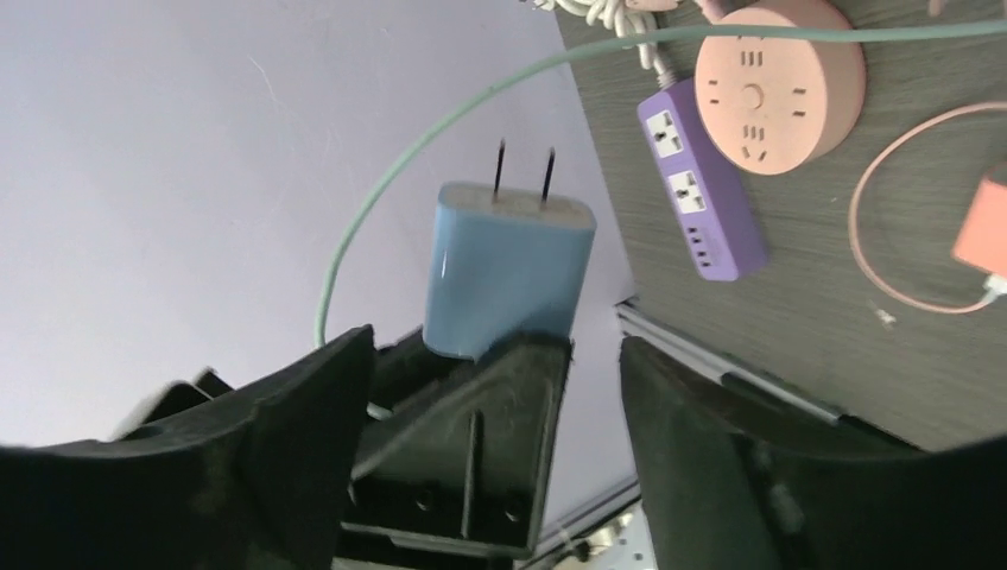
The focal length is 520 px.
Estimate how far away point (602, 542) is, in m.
0.71
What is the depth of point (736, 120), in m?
0.33
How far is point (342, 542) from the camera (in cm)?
16.1
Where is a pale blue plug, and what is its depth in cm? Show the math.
Position in the image: (512, 240)
Endpoints: (431, 266), (582, 286)
Apparent size = √((582 − 431)² + (286 − 266)²) = 152 px
Physical size ≈ 4.0 cm
Depth = focal length × physical size / apparent size = 520 × 4.0 / 152 = 13.7 cm
